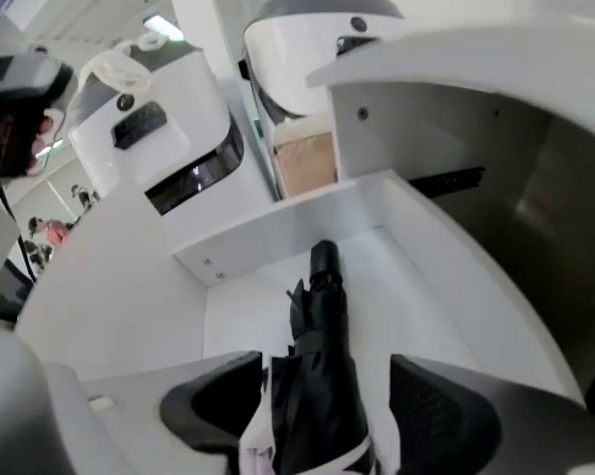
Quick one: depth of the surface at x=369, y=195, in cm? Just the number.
23.0
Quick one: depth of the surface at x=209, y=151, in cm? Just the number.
54.1
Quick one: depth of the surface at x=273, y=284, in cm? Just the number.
24.8
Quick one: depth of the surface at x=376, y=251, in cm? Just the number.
23.5
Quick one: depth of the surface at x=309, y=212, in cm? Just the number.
23.2
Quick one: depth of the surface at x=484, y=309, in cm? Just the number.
9.6
